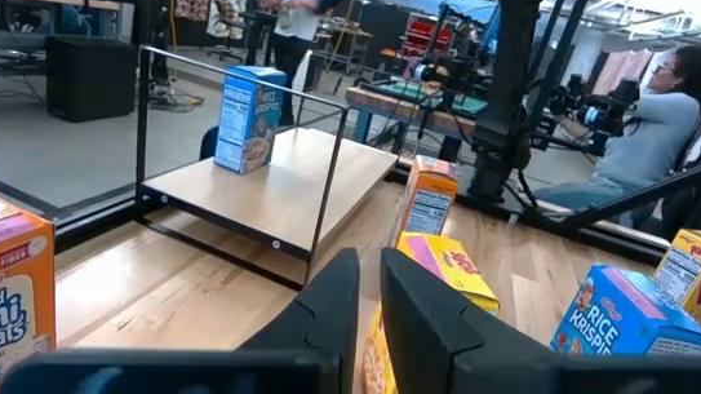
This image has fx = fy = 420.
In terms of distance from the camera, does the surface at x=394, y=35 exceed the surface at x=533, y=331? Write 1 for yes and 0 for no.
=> 1
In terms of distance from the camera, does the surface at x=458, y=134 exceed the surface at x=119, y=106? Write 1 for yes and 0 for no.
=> 0
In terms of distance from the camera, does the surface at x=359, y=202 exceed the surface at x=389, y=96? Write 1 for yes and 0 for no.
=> 0
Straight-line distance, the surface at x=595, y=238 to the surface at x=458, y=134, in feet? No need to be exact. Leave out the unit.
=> 4
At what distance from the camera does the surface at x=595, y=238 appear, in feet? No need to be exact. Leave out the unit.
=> 2
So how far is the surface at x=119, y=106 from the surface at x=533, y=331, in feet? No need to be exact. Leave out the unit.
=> 12
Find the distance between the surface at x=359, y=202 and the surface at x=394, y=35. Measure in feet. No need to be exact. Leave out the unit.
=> 11
